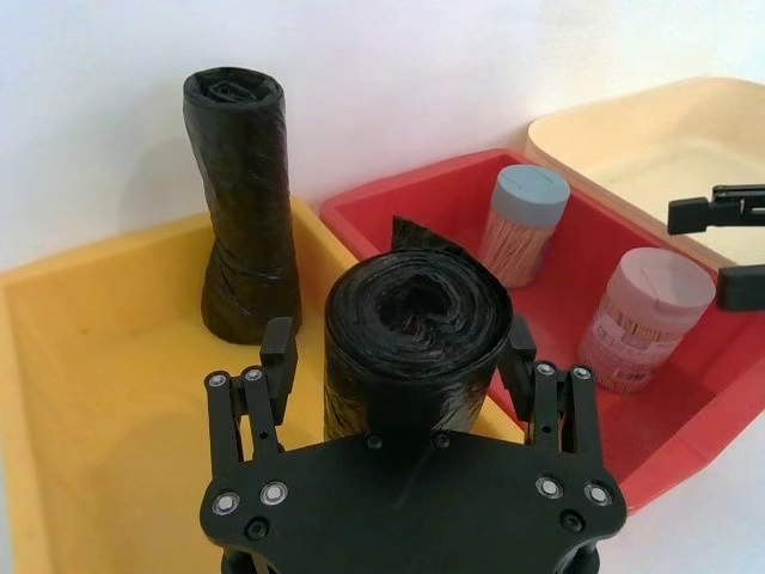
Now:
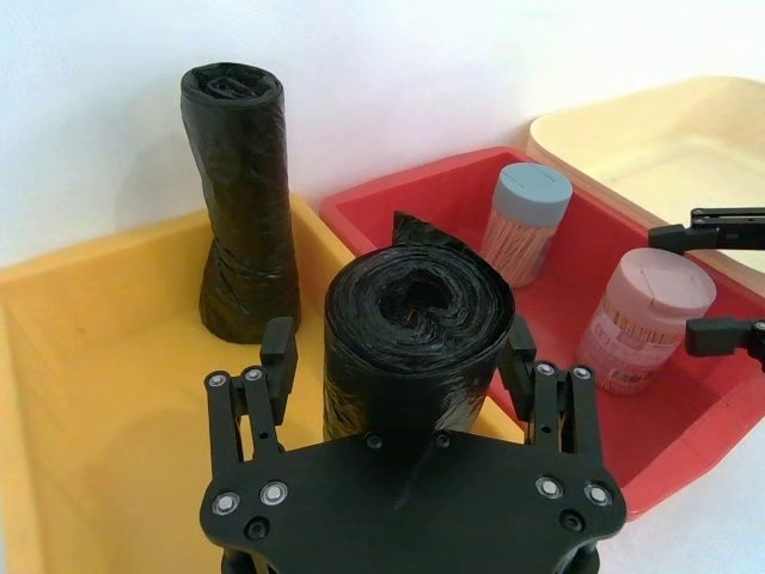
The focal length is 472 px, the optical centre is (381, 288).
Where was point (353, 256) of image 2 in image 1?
[353, 258]
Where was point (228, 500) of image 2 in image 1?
on the gripper
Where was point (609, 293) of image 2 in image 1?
[610, 293]
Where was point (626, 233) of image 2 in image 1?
[625, 234]
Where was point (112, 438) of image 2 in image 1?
[116, 437]
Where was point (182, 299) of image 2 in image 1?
[184, 300]
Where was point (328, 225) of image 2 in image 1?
[328, 227]
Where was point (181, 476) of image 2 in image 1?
[183, 475]
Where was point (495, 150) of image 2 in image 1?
[494, 151]
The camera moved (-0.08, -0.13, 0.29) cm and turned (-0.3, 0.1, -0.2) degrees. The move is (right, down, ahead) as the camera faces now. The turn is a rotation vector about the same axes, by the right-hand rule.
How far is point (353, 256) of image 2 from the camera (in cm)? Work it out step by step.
Same point in image 1: (353, 258)
Lens distortion: small
Corrected for the turn = (353, 258) rotated by (0.3, -0.1, 0.2) degrees = (352, 255)
Disparity in x = 352 - 353 = -1 px, too small to triangulate
Estimated depth ≈ 28.4 cm
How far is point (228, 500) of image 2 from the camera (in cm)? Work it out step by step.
Same point in image 1: it moves with the camera, so can't triangulate
Estimated depth ≈ 10.6 cm
